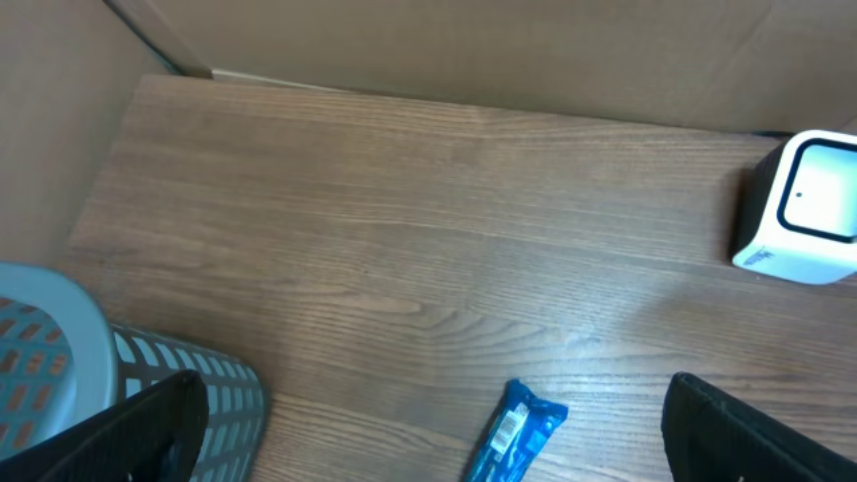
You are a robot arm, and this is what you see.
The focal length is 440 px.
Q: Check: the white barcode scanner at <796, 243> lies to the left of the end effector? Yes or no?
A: No.
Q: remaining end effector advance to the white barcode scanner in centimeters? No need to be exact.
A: Around 28 cm.
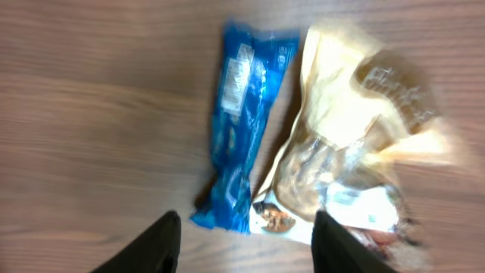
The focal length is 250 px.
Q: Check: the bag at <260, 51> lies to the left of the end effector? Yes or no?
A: No.
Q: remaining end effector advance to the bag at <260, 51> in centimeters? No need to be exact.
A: Around 11 cm.
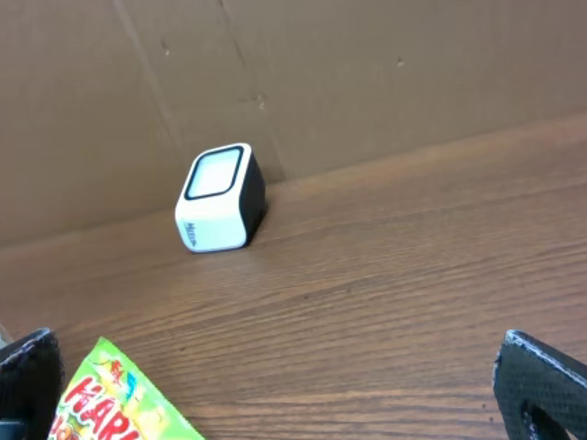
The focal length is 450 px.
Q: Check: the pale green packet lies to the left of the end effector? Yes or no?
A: Yes.
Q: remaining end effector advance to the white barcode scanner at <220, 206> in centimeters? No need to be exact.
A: Around 39 cm.
